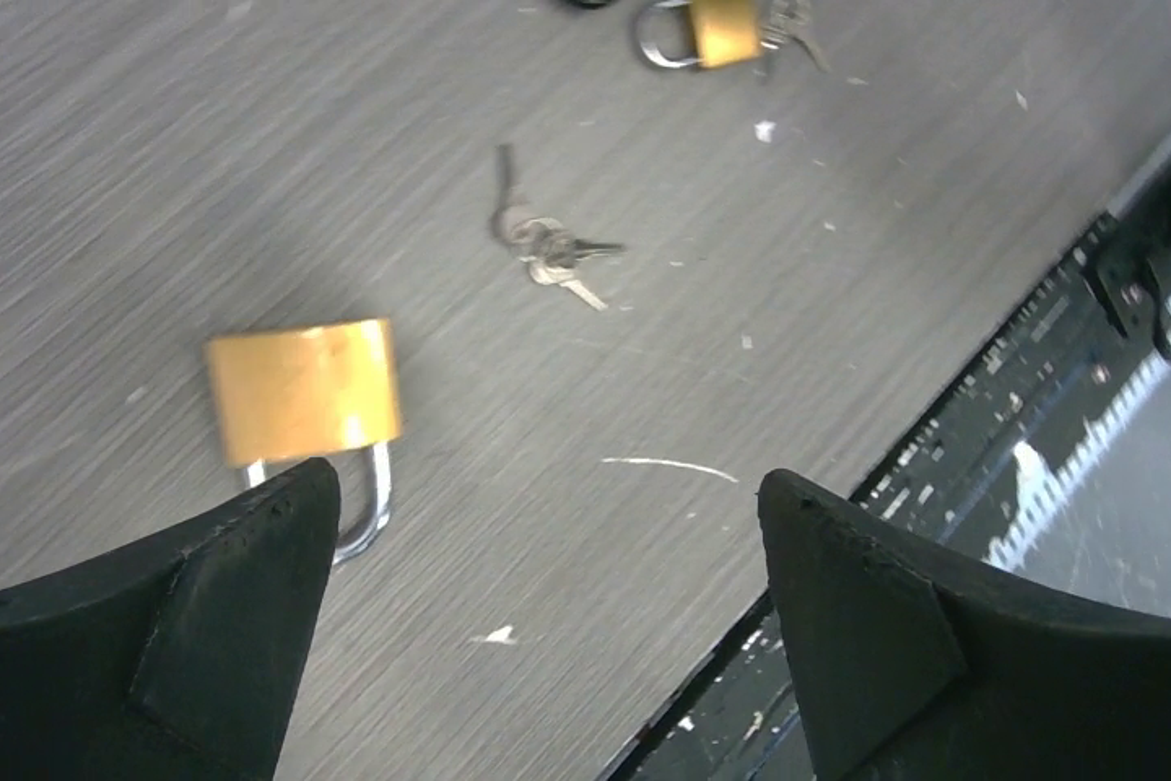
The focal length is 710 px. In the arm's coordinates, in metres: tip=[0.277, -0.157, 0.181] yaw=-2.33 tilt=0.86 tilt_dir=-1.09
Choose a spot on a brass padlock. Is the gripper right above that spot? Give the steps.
Brass padlock: at (304, 383)
Going straight down, the gripper lands at: (416, 408)
Error right in the image: about -0.046 m
Error up in the image: about 0.013 m
Image right, in the arm's axes = (cos(yaw), sin(yaw)) = (cos(-2.33), sin(-2.33)) = (-0.688, -0.725)
Image up, in the arm's axes = (-sin(yaw), cos(yaw)) = (0.725, -0.688)
Move = error right * image right + error up * image up = -0.046 * (-0.688, -0.725) + 0.013 * (0.725, -0.688) = (0.041, 0.024) m
Target = tip + move = (0.277, -0.157) + (0.041, 0.024) = (0.318, -0.133) m
Length of the move = sqrt(0.041^2 + 0.024^2) = 0.048 m
Lined up (within 0.02 m)? 0.048 >= 0.02, so no
